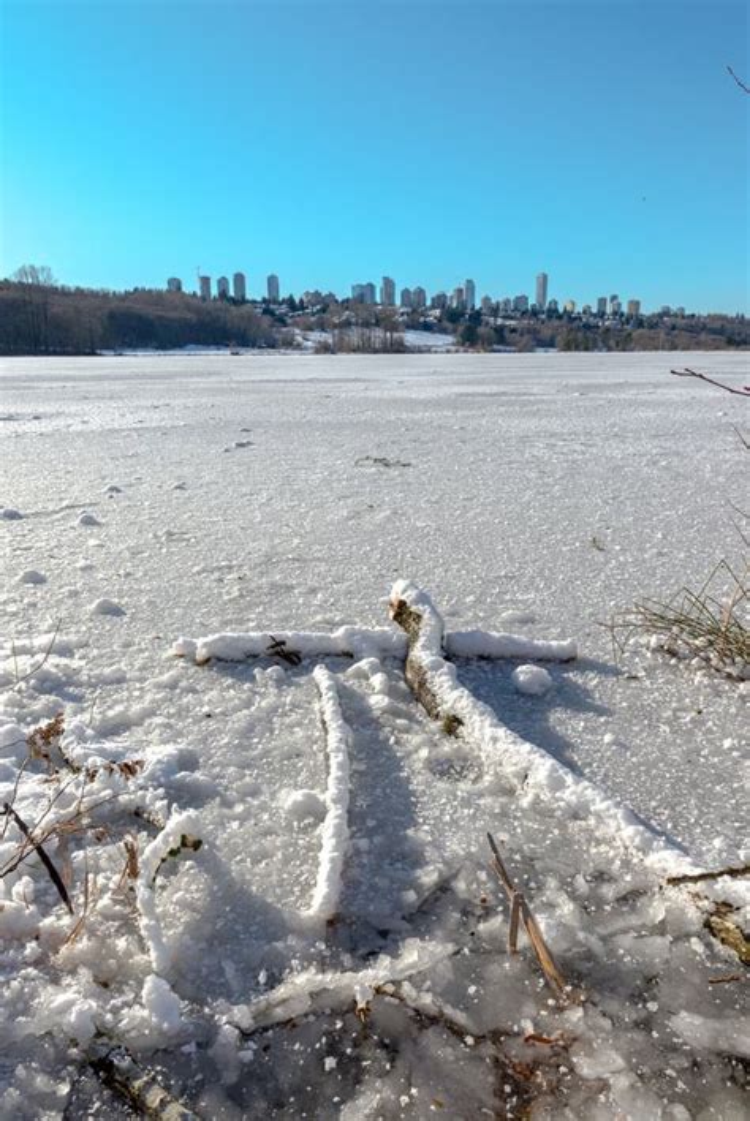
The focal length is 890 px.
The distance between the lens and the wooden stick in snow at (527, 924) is 2.04 m.
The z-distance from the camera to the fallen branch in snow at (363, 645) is 3.33 m.
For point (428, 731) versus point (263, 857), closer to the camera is point (263, 857).
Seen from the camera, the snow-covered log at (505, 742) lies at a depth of 2.67 m.
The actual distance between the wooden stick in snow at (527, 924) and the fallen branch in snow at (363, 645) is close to 1.45 m.
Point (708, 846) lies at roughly 2.34 m from the camera.
